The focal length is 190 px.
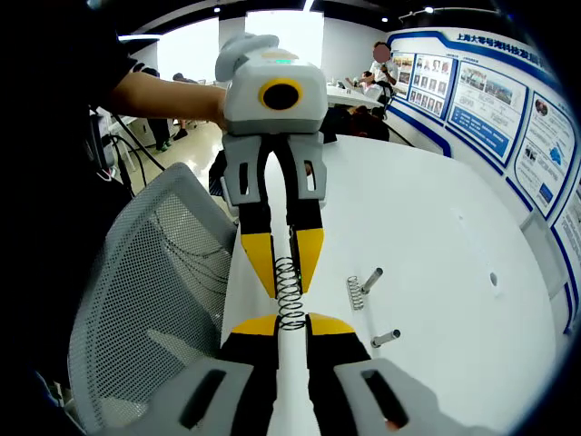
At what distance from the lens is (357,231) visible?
0.355 metres

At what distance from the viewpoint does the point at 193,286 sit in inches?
10.06

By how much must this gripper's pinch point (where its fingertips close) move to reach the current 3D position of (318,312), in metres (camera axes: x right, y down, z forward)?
(0.030, 0.059, 0.121)

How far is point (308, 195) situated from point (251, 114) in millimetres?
74

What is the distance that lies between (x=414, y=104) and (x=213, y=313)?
12.669 ft

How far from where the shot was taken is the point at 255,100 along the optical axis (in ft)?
0.347

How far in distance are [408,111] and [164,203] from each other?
12.942ft

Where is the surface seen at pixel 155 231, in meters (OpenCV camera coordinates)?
(-0.190, 0.009, 0.215)

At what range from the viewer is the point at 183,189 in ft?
0.843

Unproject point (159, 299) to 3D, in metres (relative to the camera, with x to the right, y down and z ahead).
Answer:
(-0.181, 0.100, 0.197)

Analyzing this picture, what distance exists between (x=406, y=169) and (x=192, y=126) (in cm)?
427.5

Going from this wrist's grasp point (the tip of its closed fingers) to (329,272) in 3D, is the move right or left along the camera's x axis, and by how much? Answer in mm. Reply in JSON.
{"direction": "right", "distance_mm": 51}

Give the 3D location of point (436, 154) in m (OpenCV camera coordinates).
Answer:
(0.726, -0.357, 0.731)

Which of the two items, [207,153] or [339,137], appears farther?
[207,153]

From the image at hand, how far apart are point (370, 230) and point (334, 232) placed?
7.7 centimetres

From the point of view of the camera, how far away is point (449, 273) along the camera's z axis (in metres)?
0.284

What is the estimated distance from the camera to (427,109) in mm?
2118

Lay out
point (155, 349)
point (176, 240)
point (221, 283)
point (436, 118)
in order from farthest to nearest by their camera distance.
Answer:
point (436, 118) > point (221, 283) > point (176, 240) > point (155, 349)

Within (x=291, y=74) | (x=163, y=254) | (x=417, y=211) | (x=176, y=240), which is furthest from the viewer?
(x=417, y=211)

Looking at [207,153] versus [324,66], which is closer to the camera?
[207,153]

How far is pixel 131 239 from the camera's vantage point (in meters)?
0.178

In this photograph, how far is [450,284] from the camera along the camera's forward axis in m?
0.266

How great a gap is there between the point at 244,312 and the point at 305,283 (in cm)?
15.7

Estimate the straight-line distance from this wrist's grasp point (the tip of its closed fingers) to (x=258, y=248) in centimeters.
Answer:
5.4

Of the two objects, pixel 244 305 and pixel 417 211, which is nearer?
pixel 244 305

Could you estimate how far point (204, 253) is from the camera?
11.53 inches

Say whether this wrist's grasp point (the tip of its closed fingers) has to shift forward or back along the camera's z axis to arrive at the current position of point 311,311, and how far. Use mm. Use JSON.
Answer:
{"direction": "forward", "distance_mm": 122}
